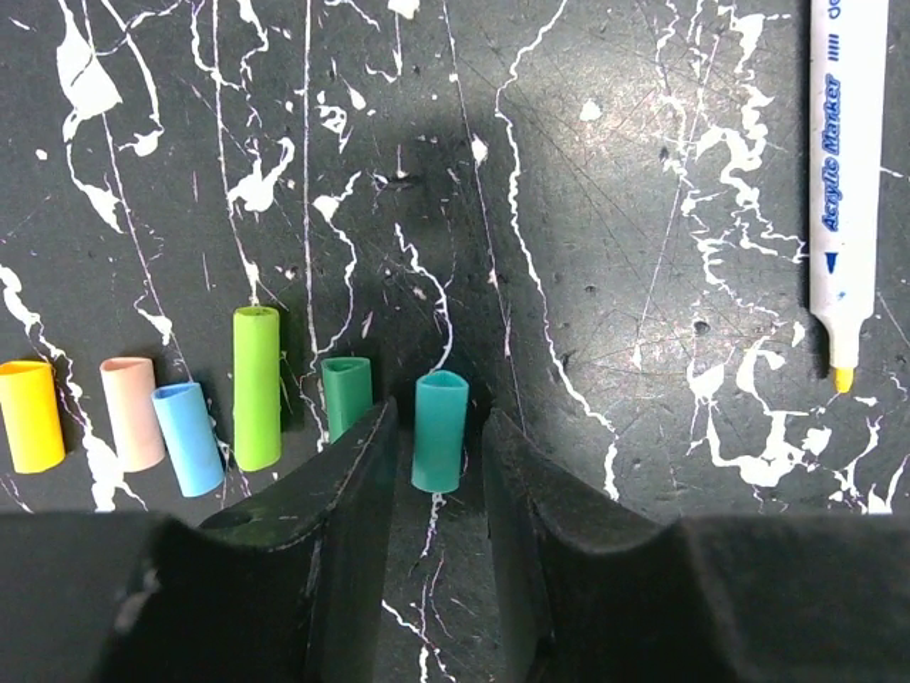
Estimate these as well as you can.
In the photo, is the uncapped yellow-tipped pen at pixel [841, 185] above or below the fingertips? Above
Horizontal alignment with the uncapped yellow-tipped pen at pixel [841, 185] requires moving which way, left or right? Right
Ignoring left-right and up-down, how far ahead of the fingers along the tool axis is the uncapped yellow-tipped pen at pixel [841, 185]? Approximately 0.9 in
